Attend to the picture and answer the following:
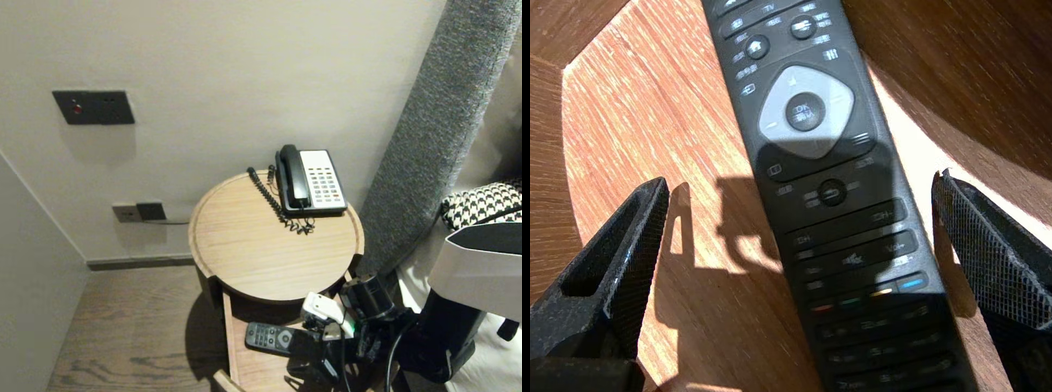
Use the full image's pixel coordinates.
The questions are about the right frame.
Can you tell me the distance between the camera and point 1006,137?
0.420 feet

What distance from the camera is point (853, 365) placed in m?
0.112

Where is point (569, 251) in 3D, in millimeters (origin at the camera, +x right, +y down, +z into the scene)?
(-98, 24, 147)

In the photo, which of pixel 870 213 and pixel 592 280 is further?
pixel 870 213

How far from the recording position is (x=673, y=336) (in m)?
0.149

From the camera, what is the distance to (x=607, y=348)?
0.222 ft

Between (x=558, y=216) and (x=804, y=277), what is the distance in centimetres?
11.3

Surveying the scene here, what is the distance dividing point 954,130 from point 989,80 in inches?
0.82

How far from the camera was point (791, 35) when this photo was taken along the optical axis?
118 mm

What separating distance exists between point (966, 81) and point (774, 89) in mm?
70

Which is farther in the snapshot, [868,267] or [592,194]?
[592,194]

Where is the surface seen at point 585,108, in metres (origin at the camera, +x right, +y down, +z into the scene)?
(-0.096, -0.041, 0.157)

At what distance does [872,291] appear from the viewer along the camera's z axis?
11.1cm

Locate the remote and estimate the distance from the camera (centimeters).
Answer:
[826, 190], 11.5 centimeters

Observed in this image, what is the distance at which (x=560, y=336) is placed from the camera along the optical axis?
5.9cm

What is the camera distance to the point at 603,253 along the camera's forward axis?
3.16 inches

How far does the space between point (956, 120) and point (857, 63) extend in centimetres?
4.5
